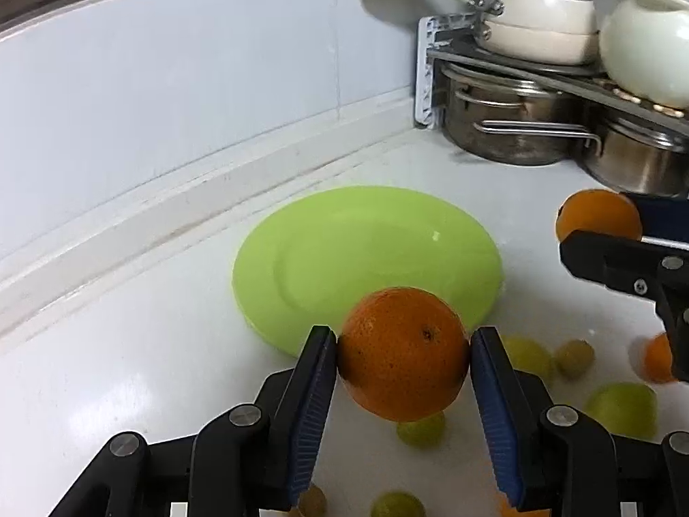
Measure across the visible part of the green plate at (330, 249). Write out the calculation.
Actual size ≈ 22.4 cm
Opposite edges: (233, 283), (495, 247)
Apparent size = √((495 - 233)² + (283 - 247)²) = 264 px
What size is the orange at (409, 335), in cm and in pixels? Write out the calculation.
Actual size ≈ 3.9 cm
Opposite edges: (382, 417), (424, 291)
Apparent size = √((424 - 382)² + (417 - 291)²) = 133 px
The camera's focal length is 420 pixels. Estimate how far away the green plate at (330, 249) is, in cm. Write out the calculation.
Depth = focal length · actual size / apparent size = 420 · 22.4 / 264 = 35.6 cm
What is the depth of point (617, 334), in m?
0.301
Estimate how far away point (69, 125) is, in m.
0.275
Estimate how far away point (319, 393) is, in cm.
9.4
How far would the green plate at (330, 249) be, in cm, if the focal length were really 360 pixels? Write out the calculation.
Depth = focal length · actual size / apparent size = 360 · 22.4 / 264 = 30.5 cm
